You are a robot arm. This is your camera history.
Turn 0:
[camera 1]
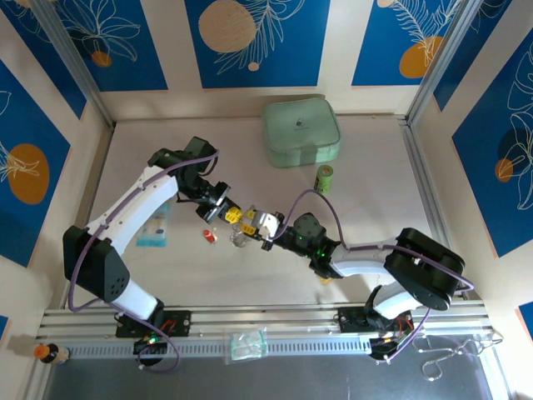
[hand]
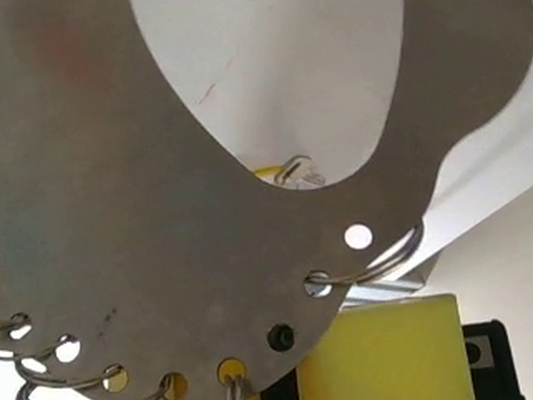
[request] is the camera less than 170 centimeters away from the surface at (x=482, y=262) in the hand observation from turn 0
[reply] Yes
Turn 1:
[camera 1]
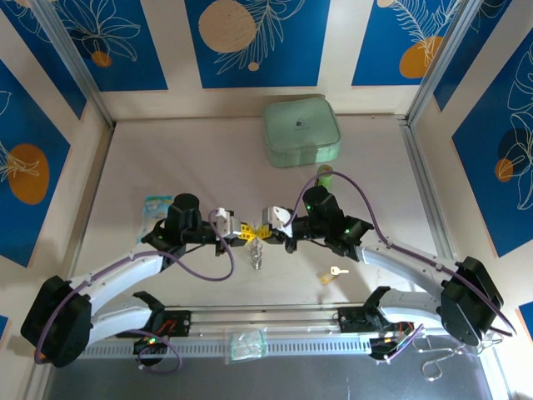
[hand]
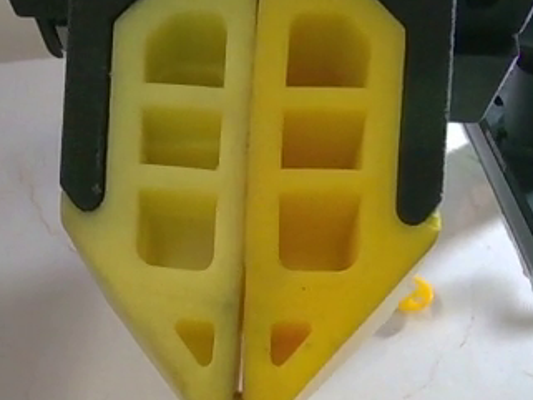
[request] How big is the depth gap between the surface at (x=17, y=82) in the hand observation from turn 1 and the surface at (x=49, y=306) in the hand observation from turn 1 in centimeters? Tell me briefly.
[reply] Just about 23.5 centimeters.
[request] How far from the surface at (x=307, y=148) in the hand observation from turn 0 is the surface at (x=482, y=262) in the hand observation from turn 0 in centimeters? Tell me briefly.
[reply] Roughly 41.6 centimeters.
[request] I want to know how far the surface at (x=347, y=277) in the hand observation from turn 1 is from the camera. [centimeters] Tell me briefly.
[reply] The depth is 8.4 centimeters.
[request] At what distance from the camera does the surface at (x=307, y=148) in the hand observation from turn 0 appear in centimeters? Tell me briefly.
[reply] 41.2 centimeters from the camera.
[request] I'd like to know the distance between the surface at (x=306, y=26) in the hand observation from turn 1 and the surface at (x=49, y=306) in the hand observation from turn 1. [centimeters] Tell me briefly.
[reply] About 32.3 centimeters apart.
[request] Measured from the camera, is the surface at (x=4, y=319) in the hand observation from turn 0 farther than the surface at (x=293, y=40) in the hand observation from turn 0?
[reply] No
